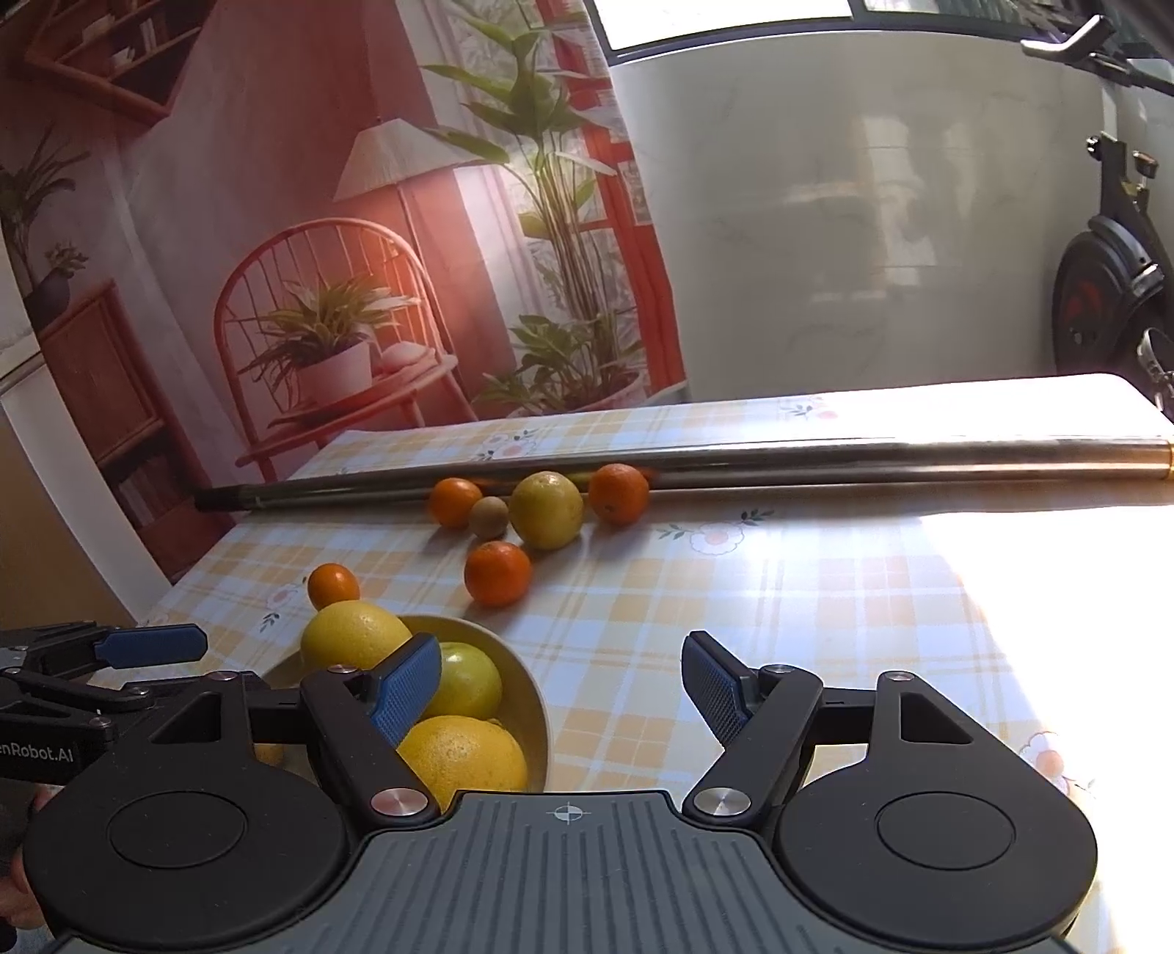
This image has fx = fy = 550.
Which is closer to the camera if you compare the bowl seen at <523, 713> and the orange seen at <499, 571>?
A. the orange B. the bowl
B.
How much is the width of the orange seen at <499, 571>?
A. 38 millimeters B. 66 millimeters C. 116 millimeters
A.
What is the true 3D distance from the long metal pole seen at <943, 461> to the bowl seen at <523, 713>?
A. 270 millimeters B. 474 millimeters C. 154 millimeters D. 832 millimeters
A.
